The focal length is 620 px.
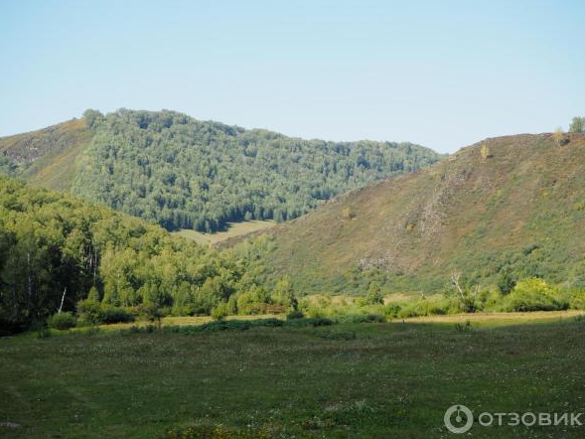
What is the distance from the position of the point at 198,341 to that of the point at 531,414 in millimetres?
39800

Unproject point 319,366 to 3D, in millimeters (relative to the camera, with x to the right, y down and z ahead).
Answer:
(1819, 10011, 42102)

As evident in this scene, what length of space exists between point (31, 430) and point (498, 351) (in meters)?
32.6

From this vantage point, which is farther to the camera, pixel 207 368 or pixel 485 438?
pixel 207 368

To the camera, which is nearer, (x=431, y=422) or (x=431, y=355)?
(x=431, y=422)

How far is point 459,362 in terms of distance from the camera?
138 feet

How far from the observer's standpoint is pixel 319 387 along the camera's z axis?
33.7m

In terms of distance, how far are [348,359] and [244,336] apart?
19124 millimetres

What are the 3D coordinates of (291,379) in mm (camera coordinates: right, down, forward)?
(-59, 9562, 36983)

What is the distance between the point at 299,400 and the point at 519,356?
19794mm

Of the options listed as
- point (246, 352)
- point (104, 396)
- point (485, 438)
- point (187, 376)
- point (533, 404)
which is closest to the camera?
point (485, 438)

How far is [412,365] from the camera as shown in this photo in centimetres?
4146

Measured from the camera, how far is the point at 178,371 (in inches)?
1642

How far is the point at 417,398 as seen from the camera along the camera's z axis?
29.3 metres

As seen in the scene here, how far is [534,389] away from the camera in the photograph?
29.3 m

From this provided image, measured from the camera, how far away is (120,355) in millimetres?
50920

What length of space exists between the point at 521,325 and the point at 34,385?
2000 inches

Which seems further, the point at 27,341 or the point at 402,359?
the point at 27,341

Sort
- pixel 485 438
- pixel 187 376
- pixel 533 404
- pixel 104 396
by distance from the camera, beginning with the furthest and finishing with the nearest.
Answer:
pixel 187 376 → pixel 104 396 → pixel 533 404 → pixel 485 438

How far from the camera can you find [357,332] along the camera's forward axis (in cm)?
6777

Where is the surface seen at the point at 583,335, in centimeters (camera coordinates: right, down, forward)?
(2388, 951, 5089)

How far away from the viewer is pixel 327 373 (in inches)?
1525

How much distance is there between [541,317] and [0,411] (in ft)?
205
